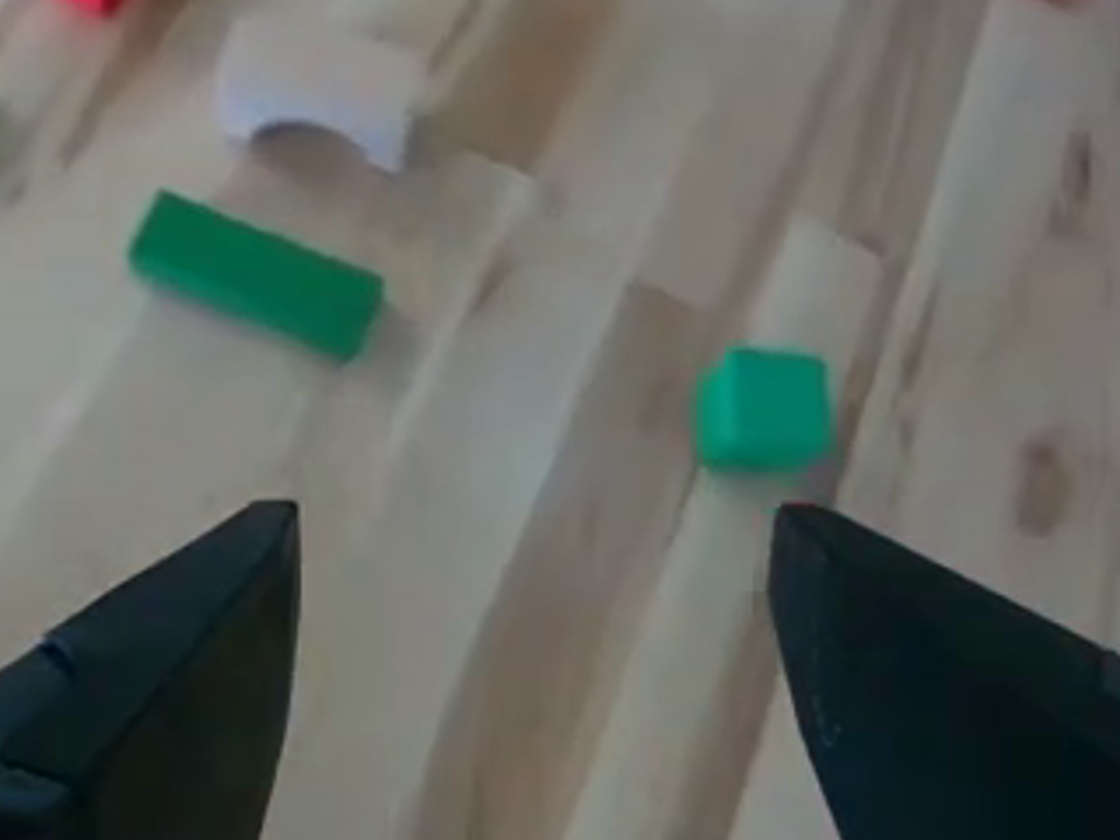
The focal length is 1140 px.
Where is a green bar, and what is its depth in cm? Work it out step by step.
Pixel: (257, 278)
Endpoints: (137, 228), (374, 325)
Size in the image = √((374 - 137)² + (325 - 228)²) = 256 px
Physical size ≈ 7.8 cm
Depth = focal length × physical size / size in the image = 1140 × 7.8 / 256 = 34.7 cm
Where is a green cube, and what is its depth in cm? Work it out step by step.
Pixel: (761, 404)
Endpoints: (698, 411), (834, 411)
Size in the image = 834 - 698 = 136 px
Physical size ≈ 4.0 cm
Depth = focal length × physical size / size in the image = 1140 × 4.0 / 136 = 33.5 cm
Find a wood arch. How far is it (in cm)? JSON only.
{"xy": [323, 92], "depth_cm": 35.5}
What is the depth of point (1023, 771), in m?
0.069
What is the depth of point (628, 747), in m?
0.325
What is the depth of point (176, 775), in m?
0.071
